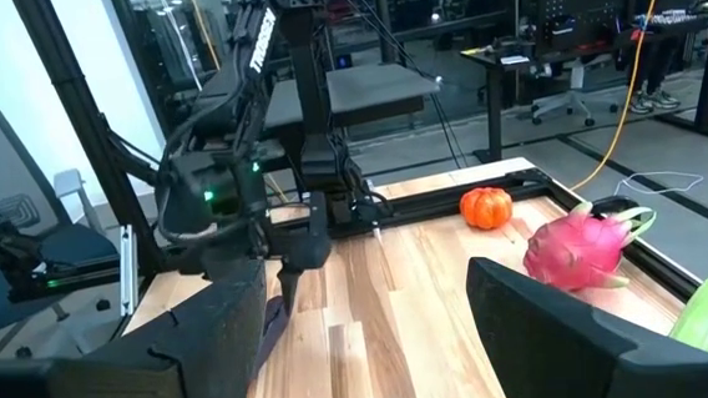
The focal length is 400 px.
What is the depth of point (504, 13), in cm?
337.5
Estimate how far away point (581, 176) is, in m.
2.489
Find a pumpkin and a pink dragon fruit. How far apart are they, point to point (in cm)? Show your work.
Pumpkin: at (485, 202), depth: about 64.3 cm
Pink dragon fruit: at (571, 260), depth: about 45.9 cm
Gap in the image plane: about 7.3 cm
Depth gap = 64.3 - 45.9 = 18.4 cm
Total distance = sqrt(gap in the image plane^2 + depth gap^2) = sqrt(7.3^2 + 18.4^2) = 19.8 cm
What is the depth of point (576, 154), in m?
2.782
